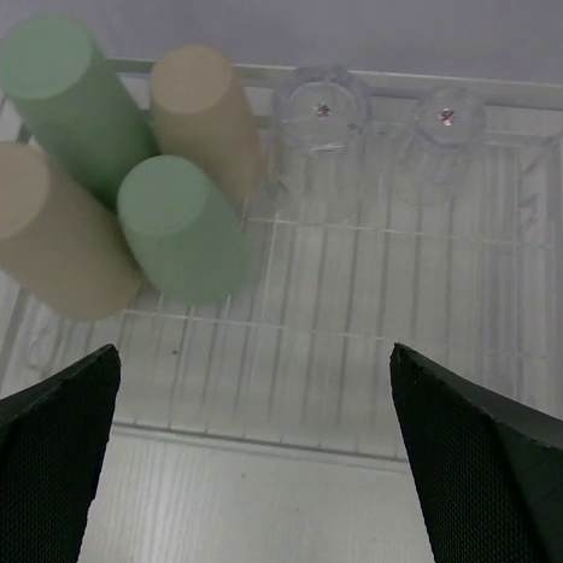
A horizontal line sweeps up the photo from the bottom edge. Which of the beige tumbler seen at <10, 201> or the green tumbler seen at <65, 91> does it touch first? Answer: the beige tumbler
Sweeping your eyes across from the left edge, would the green tumbler seen at <65, 91> be seen before or after the midpoint? Answer: before
If the gripper ignored the item closer to the image's bottom edge, which of the green tumbler seen at <65, 91> or the beige tumbler seen at <10, 201> would it pick? Answer: the green tumbler
For the green tumbler seen at <65, 91> to be deleted by the crop, which half of the frame should be trimmed off, right or left? Answer: left
Which way should the beige tumbler seen at <10, 201> be pushed to move it toward the middle of the photo, right or left? Answer: right
